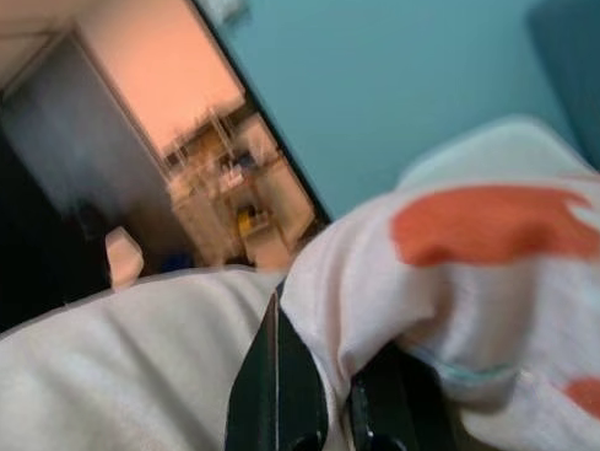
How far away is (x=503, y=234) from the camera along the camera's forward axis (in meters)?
0.069

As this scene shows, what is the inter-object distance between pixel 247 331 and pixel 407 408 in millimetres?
57

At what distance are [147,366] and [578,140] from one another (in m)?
0.857

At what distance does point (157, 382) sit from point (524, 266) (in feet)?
0.242

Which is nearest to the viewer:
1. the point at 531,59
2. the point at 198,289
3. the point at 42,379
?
the point at 42,379

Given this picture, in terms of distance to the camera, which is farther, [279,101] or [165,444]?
[279,101]

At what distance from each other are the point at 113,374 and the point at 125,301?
2.9cm

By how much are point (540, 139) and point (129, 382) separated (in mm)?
852

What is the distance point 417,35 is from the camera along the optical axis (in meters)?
0.844

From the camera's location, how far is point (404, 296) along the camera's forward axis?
0.070 meters

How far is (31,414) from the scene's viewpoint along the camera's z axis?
0.307 ft

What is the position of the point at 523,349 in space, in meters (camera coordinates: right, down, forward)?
(0.032, 0.018, 0.072)

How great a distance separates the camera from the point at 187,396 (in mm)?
101

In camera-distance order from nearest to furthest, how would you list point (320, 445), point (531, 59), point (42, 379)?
1. point (320, 445)
2. point (42, 379)
3. point (531, 59)

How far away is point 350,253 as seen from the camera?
81mm

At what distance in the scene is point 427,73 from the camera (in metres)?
0.858

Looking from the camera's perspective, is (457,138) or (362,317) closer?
(362,317)

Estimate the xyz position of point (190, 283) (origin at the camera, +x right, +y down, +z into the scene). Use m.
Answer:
(-0.030, 0.016, 0.136)

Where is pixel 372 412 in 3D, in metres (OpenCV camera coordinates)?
(0.010, 0.026, 0.070)

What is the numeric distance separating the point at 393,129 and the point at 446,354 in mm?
861

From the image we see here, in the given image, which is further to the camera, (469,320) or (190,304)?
(190,304)

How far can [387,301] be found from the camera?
0.071 meters

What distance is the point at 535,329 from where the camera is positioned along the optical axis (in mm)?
71
